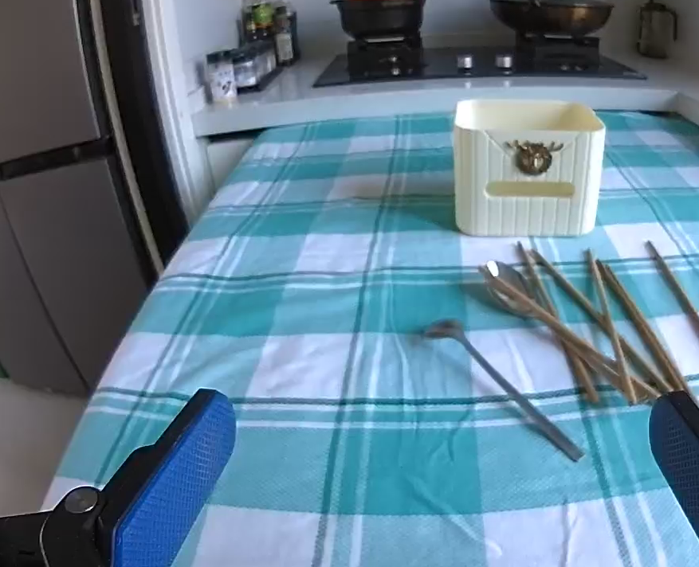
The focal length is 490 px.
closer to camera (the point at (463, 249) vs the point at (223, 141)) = The point at (463, 249).
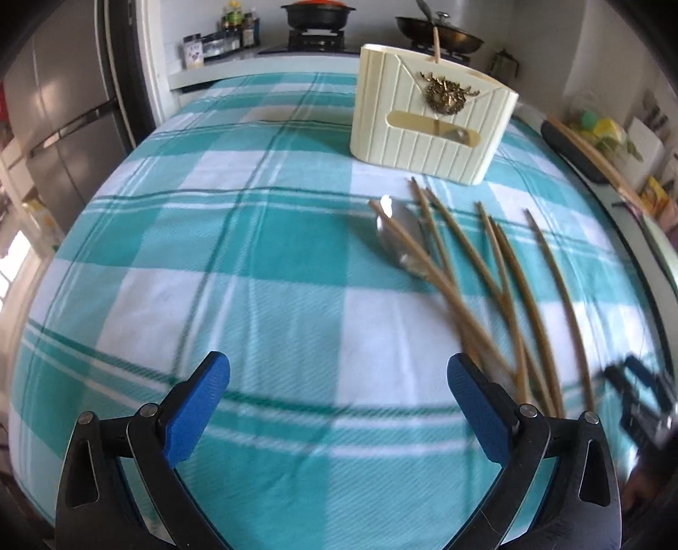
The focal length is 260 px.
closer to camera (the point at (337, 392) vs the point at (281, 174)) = The point at (337, 392).
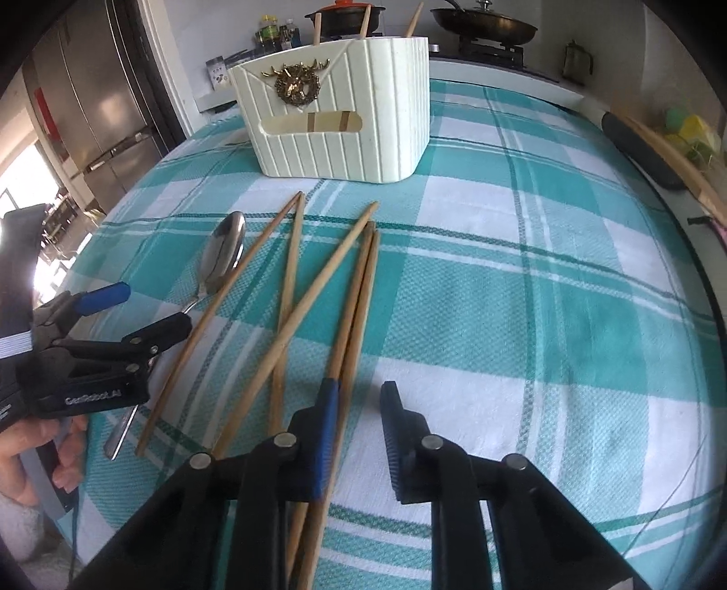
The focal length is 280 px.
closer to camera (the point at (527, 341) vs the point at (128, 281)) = The point at (527, 341).
